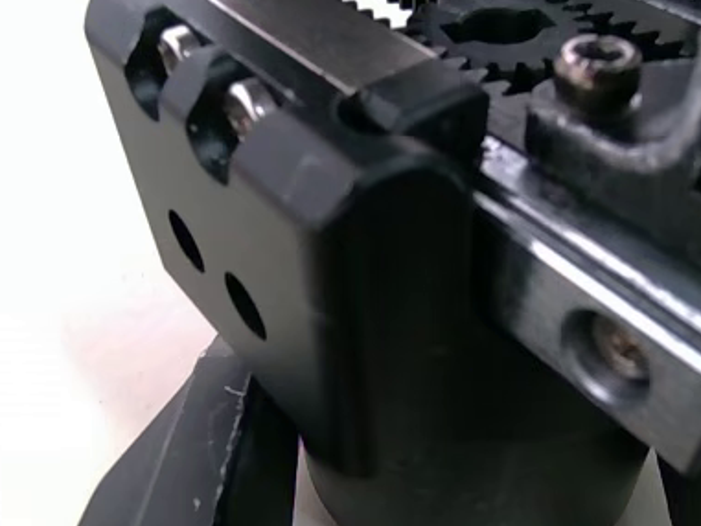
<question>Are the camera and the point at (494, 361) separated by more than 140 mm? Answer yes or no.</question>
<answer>No</answer>
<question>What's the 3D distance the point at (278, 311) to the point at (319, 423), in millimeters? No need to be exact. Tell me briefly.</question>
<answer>Looks like 11 mm.</answer>
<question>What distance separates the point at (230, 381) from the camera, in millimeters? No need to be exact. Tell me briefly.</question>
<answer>Close to 72 mm.</answer>
